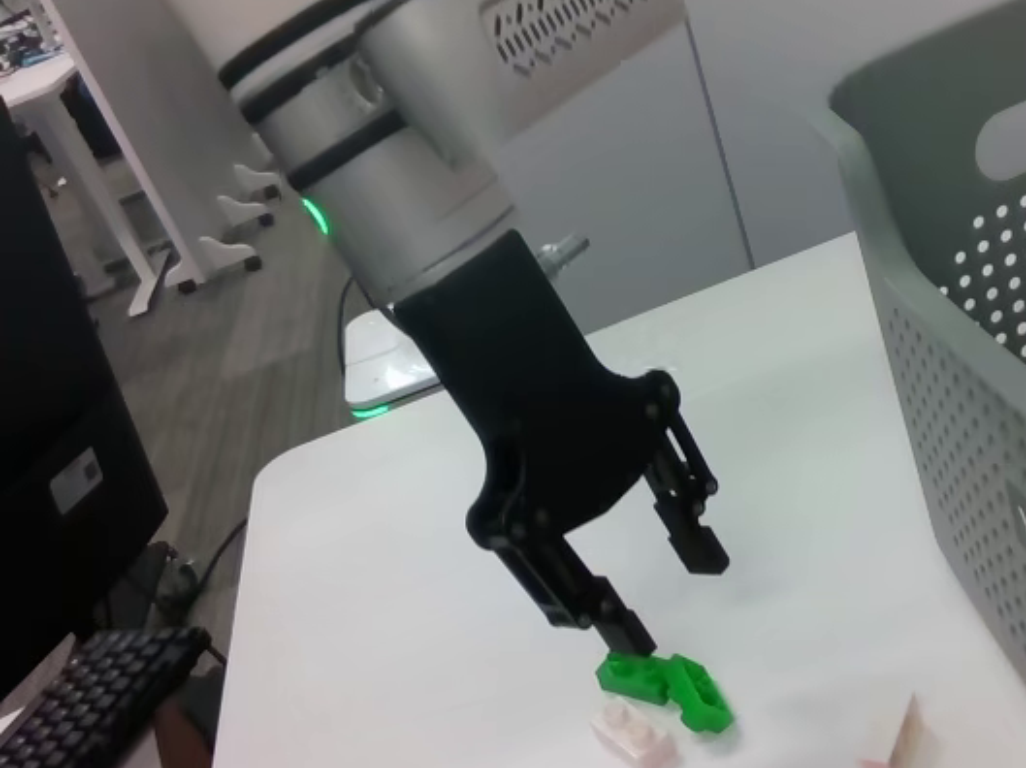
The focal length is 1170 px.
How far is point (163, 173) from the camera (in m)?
3.293
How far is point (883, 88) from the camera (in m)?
0.415
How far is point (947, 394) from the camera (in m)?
0.358
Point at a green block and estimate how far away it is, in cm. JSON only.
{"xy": [677, 689], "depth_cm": 43.9}
